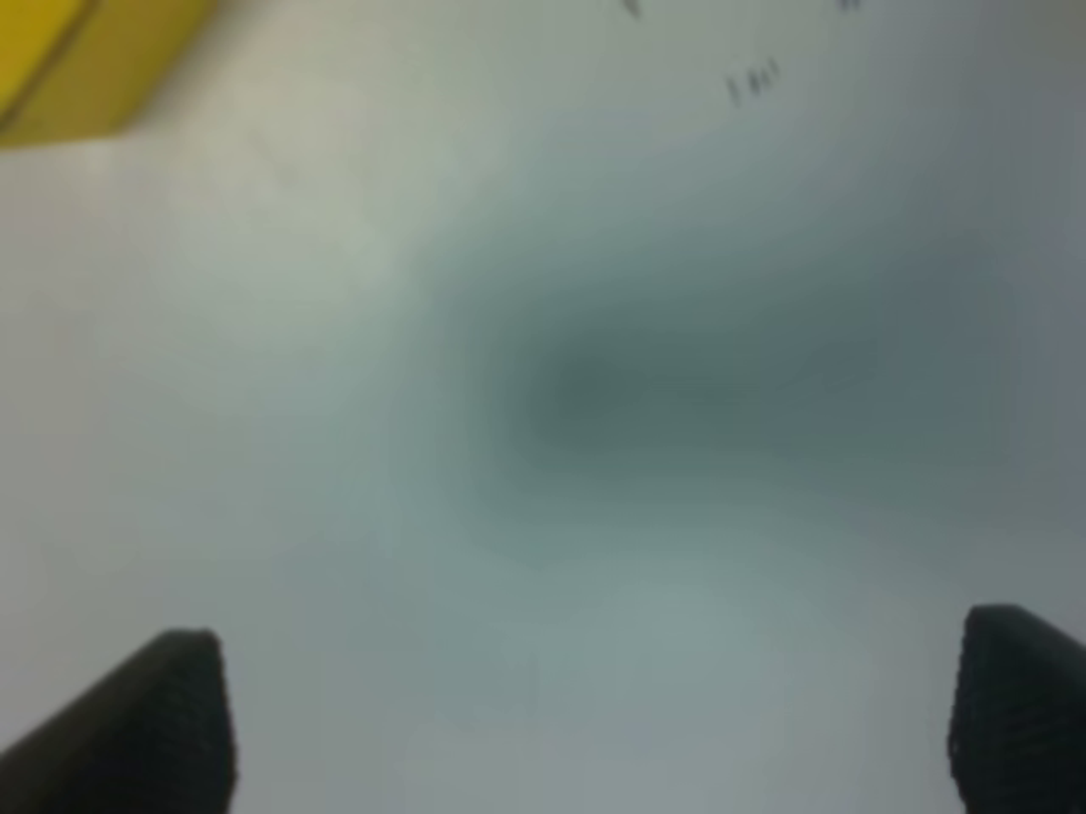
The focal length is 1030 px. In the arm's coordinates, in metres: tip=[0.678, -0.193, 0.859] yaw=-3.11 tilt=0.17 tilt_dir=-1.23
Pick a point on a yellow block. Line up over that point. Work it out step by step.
Yellow block: pixel (85, 68)
Where the gripper would land: (567, 452)
Offset right in the image ≈ -0.078 m
Offset up in the image ≈ 0.069 m
Image right, in the arm's axes = (cos(yaw), sin(yaw)) = (cos(-3.11), sin(-3.11)) = (-1.000, -0.032)
Image up, in the arm's axes = (-sin(yaw), cos(yaw)) = (0.032, -1.000)
Move = offset right × image right + offset up × image up = -0.078 × (-1.000, -0.032) + 0.069 × (0.032, -1.000) = (0.080, -0.067) m
Target = tip + move = (0.678, -0.193) + (0.080, -0.067) = (0.758, -0.260) m
Distance to move = √(0.080² + (-0.067)²) = 0.104 m
Lined up before the move (within 0.02 m)? 0.104 ≥ 0.02, so no
